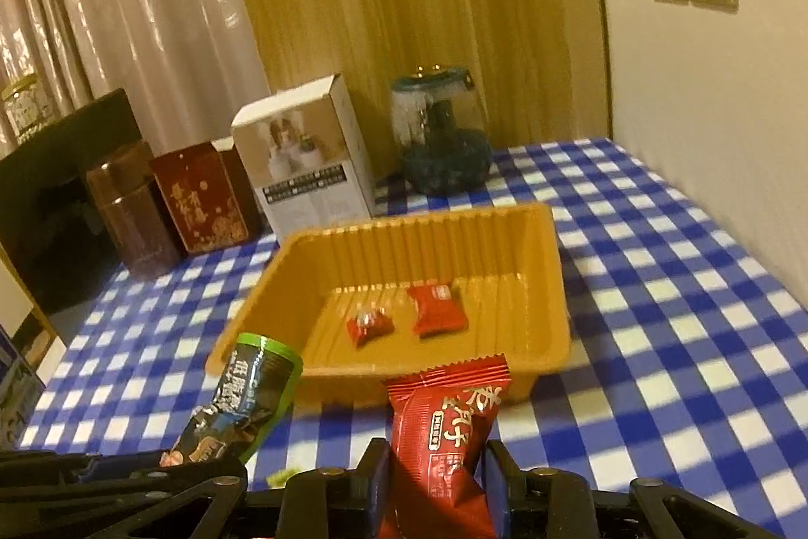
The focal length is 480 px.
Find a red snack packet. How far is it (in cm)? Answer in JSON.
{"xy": [438, 313], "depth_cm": 41.9}
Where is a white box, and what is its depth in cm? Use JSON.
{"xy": [300, 146], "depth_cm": 52.5}
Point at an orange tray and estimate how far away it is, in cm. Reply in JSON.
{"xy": [499, 259], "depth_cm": 45.9}
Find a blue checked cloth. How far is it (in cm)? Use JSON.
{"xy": [697, 377], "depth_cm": 32.7}
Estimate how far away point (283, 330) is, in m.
0.43
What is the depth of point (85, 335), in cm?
54.4
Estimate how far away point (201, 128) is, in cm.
136.7
